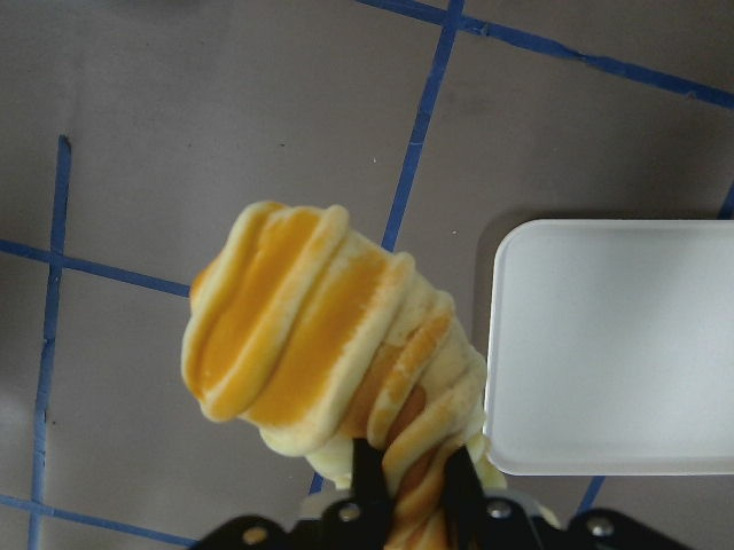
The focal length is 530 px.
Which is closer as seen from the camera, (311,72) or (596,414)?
(311,72)

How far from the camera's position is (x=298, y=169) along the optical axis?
1.278ft

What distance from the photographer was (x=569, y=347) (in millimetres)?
428

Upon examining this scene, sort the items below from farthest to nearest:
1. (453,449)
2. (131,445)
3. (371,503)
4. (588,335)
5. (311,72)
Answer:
(131,445)
(588,335)
(311,72)
(453,449)
(371,503)

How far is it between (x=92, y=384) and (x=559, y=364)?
0.385 metres

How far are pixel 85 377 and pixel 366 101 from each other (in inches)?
12.60

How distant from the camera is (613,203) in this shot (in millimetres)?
394

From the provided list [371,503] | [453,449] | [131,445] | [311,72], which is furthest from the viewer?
[131,445]

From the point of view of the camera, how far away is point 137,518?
485mm

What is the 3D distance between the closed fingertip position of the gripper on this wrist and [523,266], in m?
0.277

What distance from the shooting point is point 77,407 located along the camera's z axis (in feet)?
1.481

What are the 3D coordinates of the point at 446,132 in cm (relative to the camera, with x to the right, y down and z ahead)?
(5.5, -10.2, 38.1)

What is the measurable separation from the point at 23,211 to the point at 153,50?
0.159 meters

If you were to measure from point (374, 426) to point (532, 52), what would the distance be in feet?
1.026

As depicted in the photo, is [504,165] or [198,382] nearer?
[198,382]

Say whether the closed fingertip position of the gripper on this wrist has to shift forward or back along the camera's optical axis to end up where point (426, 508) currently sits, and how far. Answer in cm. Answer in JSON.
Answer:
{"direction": "back", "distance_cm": 2.3}

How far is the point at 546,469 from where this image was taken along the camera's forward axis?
1.502 feet

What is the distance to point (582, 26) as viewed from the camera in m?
0.359

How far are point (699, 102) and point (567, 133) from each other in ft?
0.305

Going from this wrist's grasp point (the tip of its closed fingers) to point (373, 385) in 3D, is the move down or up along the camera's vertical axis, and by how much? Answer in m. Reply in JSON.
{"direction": "up", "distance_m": 0.027}

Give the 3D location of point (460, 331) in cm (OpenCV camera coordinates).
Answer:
(2.7, 1.7, 16.0)

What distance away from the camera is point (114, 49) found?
367 mm

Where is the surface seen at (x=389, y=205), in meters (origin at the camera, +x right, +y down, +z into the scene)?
(0.015, -0.052, 0.397)

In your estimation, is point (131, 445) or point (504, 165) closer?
point (504, 165)

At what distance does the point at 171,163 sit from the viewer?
1.278 ft

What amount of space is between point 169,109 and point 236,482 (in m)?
0.317

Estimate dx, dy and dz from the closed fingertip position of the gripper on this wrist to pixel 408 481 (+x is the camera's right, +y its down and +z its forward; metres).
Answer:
(-0.001, -0.003, -0.019)
